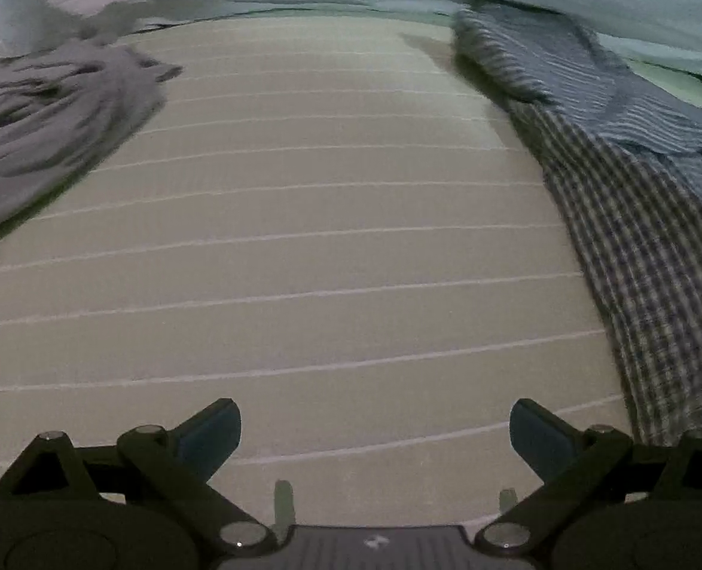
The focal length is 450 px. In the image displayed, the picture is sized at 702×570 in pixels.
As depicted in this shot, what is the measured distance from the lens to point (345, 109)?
0.379 meters

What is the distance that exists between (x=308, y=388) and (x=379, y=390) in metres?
0.037

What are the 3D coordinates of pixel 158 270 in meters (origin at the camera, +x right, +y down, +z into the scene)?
(-0.121, -0.010, 0.260)

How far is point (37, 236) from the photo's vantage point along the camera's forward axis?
268 millimetres

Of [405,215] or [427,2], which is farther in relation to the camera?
[427,2]

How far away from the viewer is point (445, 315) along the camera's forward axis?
25.8 cm

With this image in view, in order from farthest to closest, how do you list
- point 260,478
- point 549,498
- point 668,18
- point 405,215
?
1. point 668,18
2. point 405,215
3. point 260,478
4. point 549,498

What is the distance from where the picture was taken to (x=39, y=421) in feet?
0.634

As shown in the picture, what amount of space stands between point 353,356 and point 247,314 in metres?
0.065

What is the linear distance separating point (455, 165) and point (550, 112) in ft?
0.378

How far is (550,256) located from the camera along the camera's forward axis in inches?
11.60

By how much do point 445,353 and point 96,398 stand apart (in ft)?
0.642

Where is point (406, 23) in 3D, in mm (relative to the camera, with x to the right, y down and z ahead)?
(71, -361, 532)

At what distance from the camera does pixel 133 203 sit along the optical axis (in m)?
0.294

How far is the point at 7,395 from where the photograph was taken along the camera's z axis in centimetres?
19.8

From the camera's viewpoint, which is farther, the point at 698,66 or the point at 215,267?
the point at 698,66

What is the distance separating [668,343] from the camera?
0.714ft

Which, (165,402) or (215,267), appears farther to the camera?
(215,267)

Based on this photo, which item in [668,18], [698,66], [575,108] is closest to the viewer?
[575,108]

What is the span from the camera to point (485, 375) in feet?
0.774

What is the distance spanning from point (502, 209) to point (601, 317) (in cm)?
11.0

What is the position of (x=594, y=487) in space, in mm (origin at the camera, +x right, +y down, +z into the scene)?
(44, 37, 67)

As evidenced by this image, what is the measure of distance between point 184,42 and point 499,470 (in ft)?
1.806
